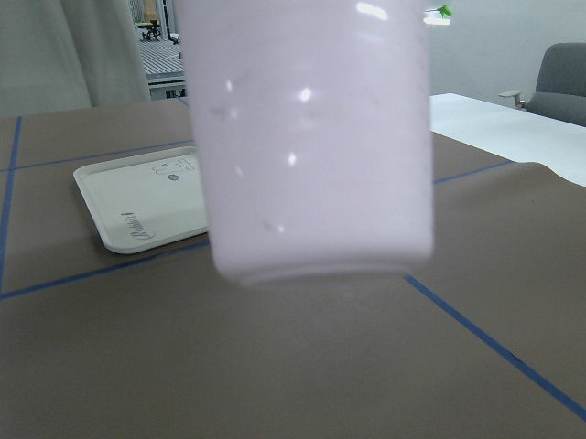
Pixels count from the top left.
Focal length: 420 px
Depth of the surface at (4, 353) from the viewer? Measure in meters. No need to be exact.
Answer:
0.37 m
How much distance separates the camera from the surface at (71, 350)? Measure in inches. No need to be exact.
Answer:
15 in
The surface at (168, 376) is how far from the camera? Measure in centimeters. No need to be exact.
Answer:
35 cm
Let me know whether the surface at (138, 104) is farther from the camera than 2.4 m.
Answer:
Nope
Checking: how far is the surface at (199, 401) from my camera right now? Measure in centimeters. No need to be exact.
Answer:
33 cm
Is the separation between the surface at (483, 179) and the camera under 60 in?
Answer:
Yep
